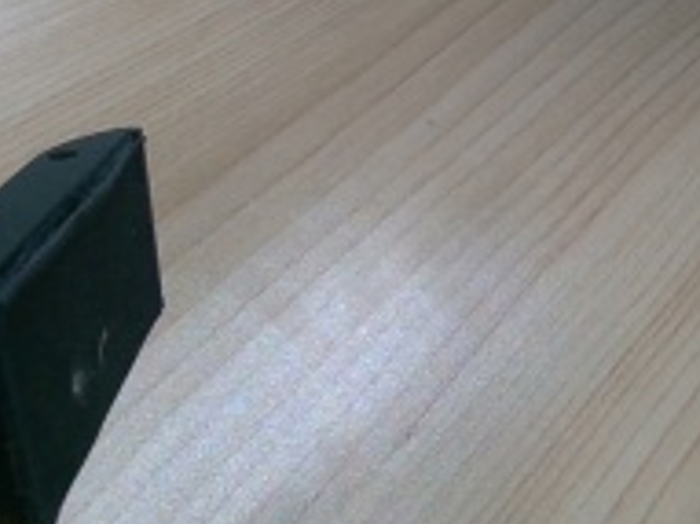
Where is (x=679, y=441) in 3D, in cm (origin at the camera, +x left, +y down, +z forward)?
(-7.1, 3.8, 17.0)

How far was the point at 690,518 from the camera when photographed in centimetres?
16.2

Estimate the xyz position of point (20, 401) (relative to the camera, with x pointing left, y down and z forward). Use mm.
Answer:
(30, 13, 77)

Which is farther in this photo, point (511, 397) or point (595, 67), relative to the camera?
point (595, 67)

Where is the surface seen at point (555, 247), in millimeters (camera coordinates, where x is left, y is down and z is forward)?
(-51, -4, 193)

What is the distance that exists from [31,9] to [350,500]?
16.1 cm

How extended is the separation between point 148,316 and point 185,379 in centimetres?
6.5

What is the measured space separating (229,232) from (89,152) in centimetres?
9.3

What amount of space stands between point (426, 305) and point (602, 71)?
0.312 feet

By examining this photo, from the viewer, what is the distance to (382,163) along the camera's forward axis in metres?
0.204

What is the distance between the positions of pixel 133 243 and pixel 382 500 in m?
0.085

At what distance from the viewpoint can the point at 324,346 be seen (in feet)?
0.584

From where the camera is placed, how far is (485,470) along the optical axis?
0.543ft

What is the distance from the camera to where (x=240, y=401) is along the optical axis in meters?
0.171

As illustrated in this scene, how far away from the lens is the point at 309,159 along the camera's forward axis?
0.667 ft

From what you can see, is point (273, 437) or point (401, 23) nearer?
point (273, 437)

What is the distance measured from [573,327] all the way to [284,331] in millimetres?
66

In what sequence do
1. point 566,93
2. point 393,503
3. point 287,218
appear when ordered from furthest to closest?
1. point 566,93
2. point 287,218
3. point 393,503

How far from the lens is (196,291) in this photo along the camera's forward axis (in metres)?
0.184

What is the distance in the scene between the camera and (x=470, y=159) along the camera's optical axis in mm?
205

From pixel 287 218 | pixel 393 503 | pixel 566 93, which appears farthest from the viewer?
pixel 566 93

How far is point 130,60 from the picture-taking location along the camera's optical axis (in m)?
0.217

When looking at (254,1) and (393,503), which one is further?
(254,1)
